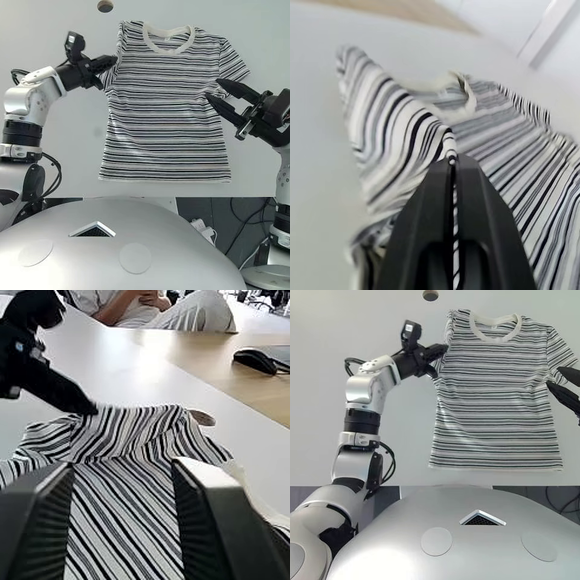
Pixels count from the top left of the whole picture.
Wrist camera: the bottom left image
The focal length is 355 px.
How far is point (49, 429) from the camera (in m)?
0.340
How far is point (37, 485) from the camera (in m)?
0.080
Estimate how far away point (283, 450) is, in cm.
44.6
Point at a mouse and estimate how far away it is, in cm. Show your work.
Location: (255, 359)
Edge pixels: (236, 352), (276, 367)
Size in pixels = sqrt((276 - 236)^2 + (367 - 352)^2) = 43 px
Actual size ≈ 9.0 cm
Depth = focal length * actual size / size in pixels = 355 * 9.0 / 43 = 74.3 cm
